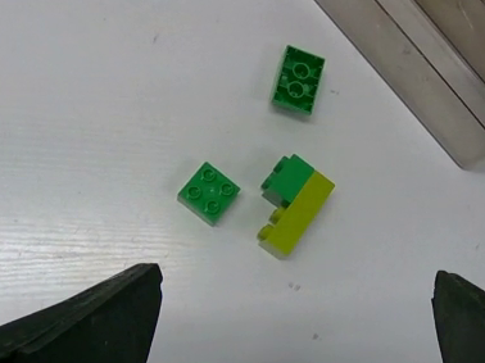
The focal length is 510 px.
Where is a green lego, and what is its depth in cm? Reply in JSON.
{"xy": [209, 191], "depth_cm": 34.9}
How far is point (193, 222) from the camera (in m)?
0.362
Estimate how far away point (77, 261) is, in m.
0.337
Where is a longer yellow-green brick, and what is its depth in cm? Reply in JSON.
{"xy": [290, 221], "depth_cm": 35.1}
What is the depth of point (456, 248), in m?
0.421
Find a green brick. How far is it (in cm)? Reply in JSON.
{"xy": [293, 172], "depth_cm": 35.7}
